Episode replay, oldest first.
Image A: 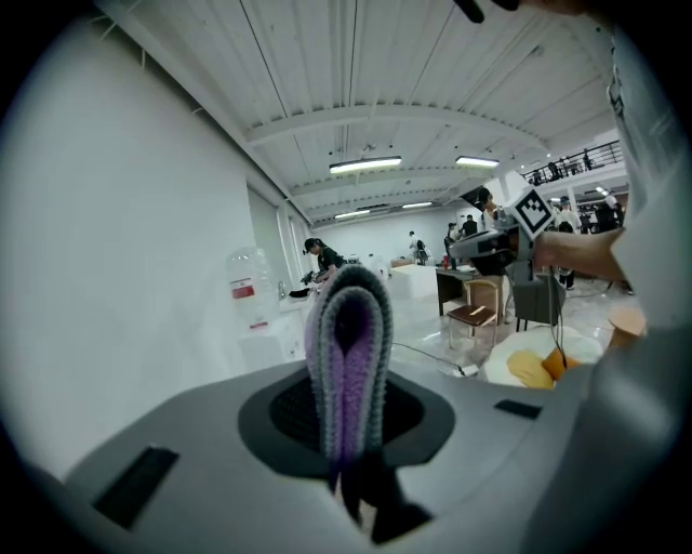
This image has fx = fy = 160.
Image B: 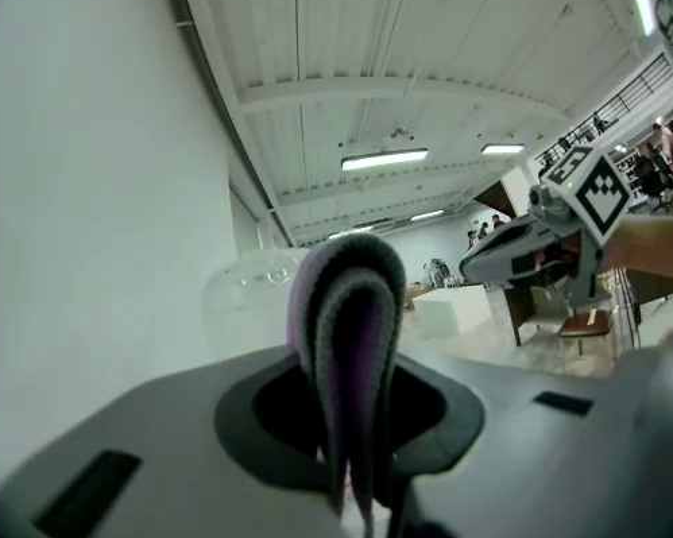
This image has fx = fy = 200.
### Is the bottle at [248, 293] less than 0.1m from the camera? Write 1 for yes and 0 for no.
0

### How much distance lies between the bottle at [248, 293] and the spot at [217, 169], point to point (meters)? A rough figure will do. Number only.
1.3

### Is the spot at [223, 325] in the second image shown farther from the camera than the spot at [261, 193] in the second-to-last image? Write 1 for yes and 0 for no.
0

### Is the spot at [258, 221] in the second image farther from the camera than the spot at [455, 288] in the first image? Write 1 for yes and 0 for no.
1

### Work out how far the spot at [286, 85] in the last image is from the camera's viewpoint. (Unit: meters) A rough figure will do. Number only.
1.2

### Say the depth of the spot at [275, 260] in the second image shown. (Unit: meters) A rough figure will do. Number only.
0.3

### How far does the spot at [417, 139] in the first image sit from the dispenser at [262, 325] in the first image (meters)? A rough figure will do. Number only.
3.3

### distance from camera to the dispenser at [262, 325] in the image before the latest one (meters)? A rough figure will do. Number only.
0.9

